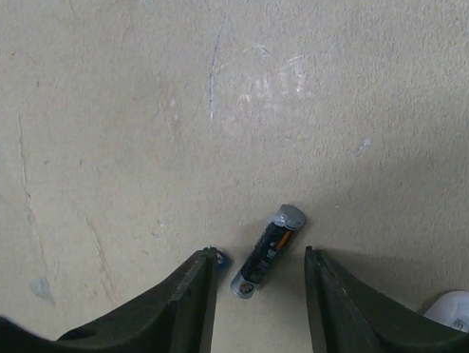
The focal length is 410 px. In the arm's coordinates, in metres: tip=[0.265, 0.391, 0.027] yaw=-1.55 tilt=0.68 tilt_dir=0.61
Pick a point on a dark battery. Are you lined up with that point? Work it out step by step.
Dark battery: pixel (288, 220)
Going straight down, the gripper lands at: (268, 252)
Offset right in the image ≈ 0.009 m
Offset up in the image ≈ 0.015 m
Image right, in the arm's axes = (cos(yaw), sin(yaw)) = (cos(-1.55), sin(-1.55)) = (0.021, -1.000)
Image up, in the arm's axes = (-sin(yaw), cos(yaw)) = (1.000, 0.021)
Move = offset right × image right + offset up × image up = 0.009 × (0.021, -1.000) + 0.015 × (1.000, 0.021) = (0.015, -0.009) m
Goal = tip + move = (0.265, 0.391) + (0.015, -0.009) = (0.280, 0.382) m
Length of the move = √(0.015² + (-0.009)²) = 0.017 m
Lined up (within 0.02 m)? 0.017 < 0.02, so yes
